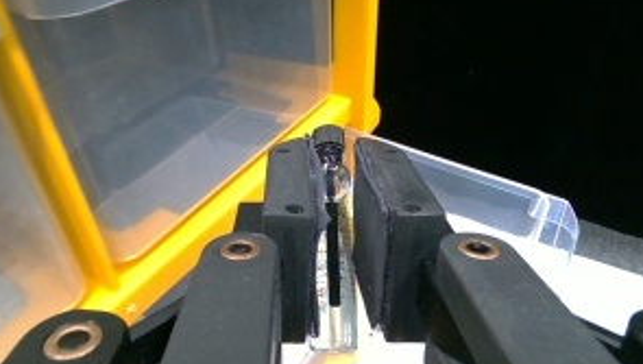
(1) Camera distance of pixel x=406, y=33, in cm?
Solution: approx. 103.3 centimetres
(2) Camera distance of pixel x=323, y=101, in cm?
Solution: approx. 19.3 centimetres
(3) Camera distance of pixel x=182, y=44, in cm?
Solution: approx. 12.0 centimetres
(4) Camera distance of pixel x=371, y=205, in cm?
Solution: approx. 8.9 centimetres
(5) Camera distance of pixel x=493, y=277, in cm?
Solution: approx. 6.8 centimetres
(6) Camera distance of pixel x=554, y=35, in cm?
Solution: approx. 92.4 centimetres
